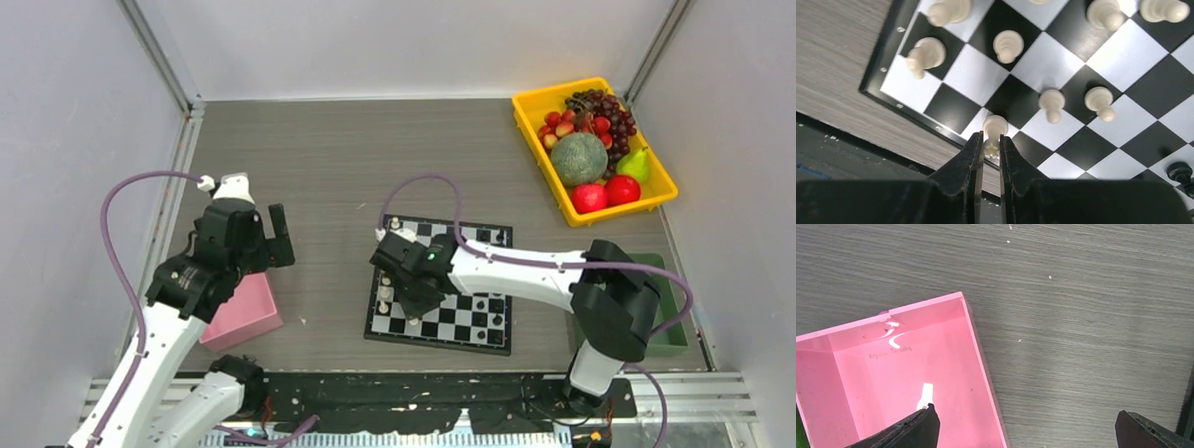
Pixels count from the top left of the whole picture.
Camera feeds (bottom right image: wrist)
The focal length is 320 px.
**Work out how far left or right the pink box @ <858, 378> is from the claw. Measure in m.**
left by 0.174 meters

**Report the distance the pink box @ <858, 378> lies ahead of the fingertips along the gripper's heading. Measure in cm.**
approx. 12.3 centimeters

